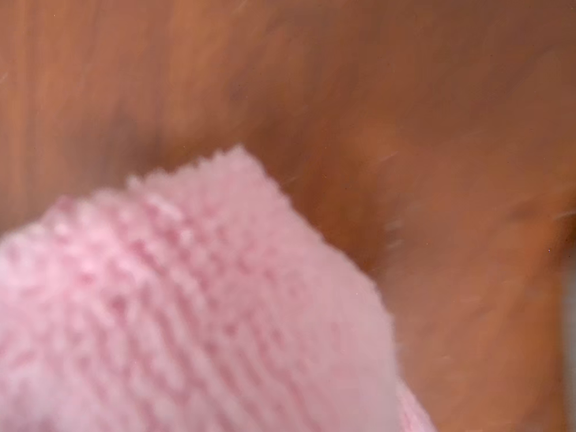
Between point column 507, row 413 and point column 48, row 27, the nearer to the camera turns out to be point column 48, row 27.
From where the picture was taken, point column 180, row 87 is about 14.9cm away.
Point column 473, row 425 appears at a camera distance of 18.1cm.
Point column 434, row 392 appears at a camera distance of 17.7cm.
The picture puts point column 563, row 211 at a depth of 15.7cm.
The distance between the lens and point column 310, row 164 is 15.5cm.
